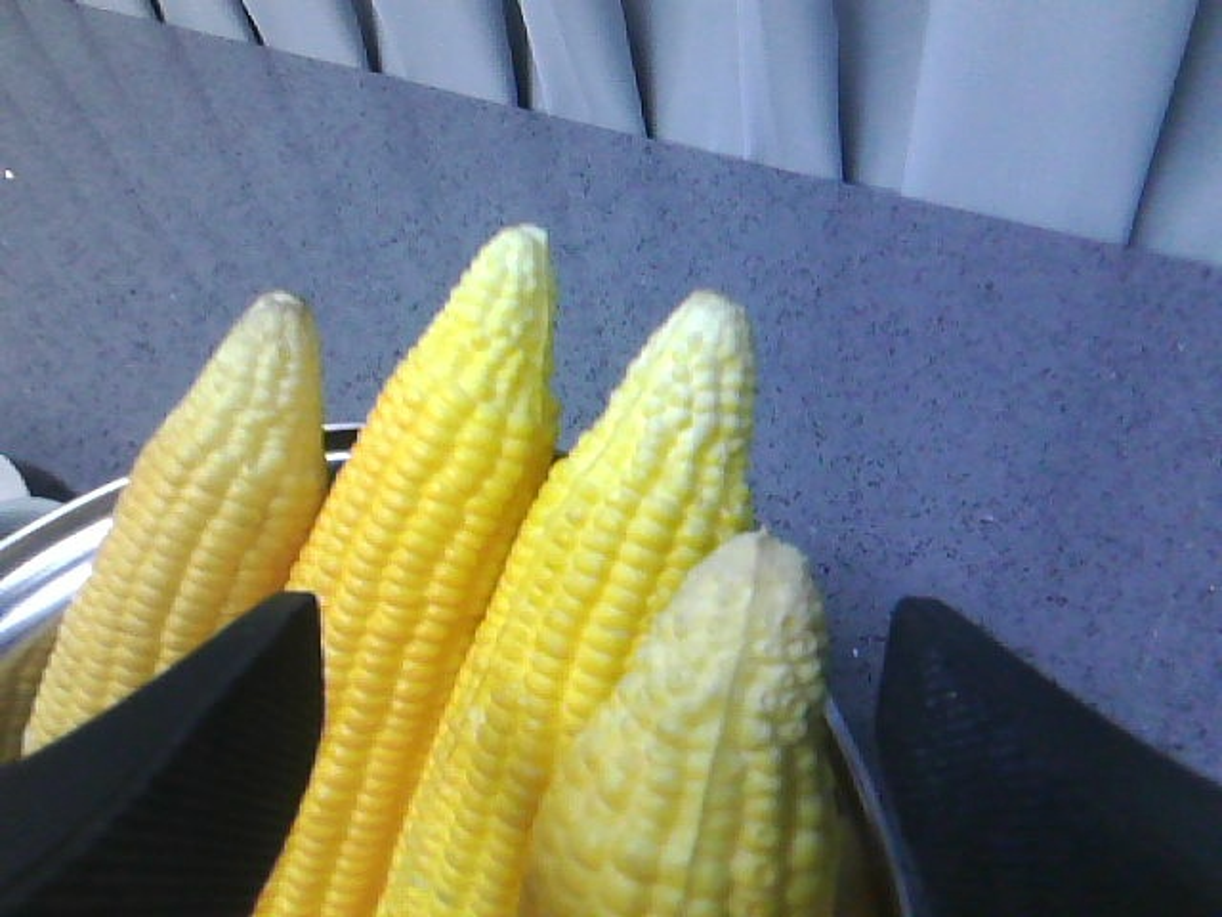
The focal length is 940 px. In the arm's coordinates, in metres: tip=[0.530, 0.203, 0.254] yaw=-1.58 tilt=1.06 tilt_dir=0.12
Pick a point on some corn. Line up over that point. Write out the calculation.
Corn: pixel (218, 505)
Going straight down, the gripper lands at: (618, 674)
Error right in the image ≈ -0.088 m
Error up in the image ≈ 0.056 m
Image right, in the arm's axes = (cos(yaw), sin(yaw)) = (cos(-1.58), sin(-1.58)) = (-0.009, -1.000)
Image up, in the arm's axes = (-sin(yaw), cos(yaw)) = (1.000, -0.009)
Move = error right * image right + error up * image up = -0.088 * (-0.009, -1.000) + 0.056 * (1.000, -0.009) = (0.057, 0.087) m
Target = tip + move = (0.530, 0.203) + (0.057, 0.087) = (0.587, 0.290) m
Length of the move = sqrt(0.057^2 + 0.087^2) = 0.104 m
Lined up to begin with (within 0.02 m)? 0.104 >= 0.02, so no
